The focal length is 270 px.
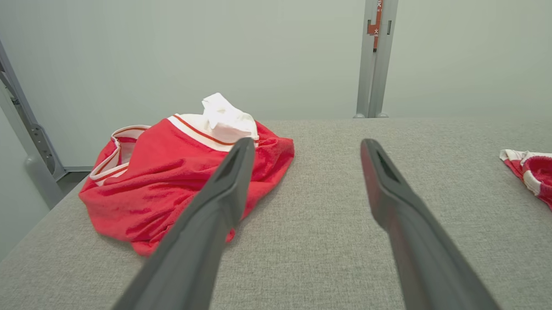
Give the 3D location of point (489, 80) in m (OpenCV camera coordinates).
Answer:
(0.607, -0.211, 0.685)

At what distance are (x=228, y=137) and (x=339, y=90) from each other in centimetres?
49.8

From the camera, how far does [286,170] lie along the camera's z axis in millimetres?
334

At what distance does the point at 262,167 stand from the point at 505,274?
0.785ft

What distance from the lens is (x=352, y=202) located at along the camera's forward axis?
0.28 meters

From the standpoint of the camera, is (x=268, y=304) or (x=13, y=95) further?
(x=13, y=95)

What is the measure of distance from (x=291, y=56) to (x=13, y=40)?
2.424 feet

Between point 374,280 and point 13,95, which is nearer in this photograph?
point 374,280

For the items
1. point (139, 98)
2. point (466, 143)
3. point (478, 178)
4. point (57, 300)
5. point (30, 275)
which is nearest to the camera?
point (57, 300)

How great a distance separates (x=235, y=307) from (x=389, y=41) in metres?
0.69

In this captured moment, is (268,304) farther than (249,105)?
No

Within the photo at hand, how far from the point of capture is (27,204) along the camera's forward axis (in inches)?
25.90

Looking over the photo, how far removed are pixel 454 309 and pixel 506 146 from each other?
416mm

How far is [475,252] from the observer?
22.1cm

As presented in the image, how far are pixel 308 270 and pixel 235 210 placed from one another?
16.5 cm

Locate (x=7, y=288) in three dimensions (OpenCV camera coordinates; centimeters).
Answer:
(-23.3, 11.7, 24.8)

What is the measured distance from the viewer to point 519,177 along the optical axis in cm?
28.4

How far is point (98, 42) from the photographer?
704 mm

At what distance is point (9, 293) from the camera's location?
243 millimetres

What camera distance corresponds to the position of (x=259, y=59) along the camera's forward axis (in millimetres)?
704

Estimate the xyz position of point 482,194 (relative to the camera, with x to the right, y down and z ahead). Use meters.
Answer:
(0.222, 0.044, 0.271)

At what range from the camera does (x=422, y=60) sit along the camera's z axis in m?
0.67

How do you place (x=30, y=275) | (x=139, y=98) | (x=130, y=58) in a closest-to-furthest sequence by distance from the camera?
(x=30, y=275), (x=130, y=58), (x=139, y=98)
